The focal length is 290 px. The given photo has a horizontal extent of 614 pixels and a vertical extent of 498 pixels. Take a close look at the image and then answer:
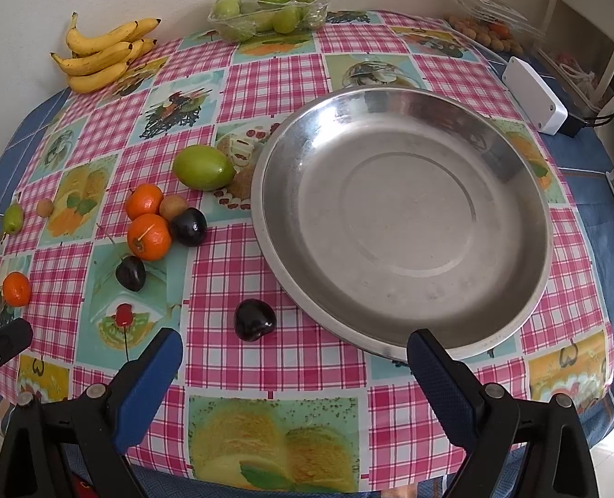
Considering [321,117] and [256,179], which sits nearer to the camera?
[256,179]

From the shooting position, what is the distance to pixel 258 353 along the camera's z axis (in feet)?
0.595

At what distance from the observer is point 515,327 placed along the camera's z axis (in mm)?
139

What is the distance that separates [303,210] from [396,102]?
144 millimetres

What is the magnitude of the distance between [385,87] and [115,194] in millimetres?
299

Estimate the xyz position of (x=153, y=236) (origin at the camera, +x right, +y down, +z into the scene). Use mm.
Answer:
(-116, -10, 193)

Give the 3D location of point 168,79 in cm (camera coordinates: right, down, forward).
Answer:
(-20.2, -25.5, 33.0)

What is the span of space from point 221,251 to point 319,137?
130mm

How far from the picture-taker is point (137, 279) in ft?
0.635

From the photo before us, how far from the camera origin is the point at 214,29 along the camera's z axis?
405 millimetres

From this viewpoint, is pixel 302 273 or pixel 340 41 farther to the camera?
pixel 340 41

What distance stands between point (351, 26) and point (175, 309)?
0.484 meters

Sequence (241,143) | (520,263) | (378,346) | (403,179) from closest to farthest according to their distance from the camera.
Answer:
1. (378,346)
2. (520,263)
3. (403,179)
4. (241,143)

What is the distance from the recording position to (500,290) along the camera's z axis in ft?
0.581

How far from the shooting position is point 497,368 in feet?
0.517

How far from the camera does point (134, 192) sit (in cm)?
20.9

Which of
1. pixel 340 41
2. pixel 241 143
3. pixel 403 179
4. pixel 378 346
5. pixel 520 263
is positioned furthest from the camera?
pixel 340 41

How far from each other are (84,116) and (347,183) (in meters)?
0.459

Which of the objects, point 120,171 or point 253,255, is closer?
point 253,255

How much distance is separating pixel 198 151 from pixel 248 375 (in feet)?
0.591

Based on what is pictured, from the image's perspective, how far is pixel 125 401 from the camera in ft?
0.193

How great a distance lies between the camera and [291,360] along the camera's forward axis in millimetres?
178

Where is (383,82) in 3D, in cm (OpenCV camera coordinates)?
(9.2, -19.7, 28.6)
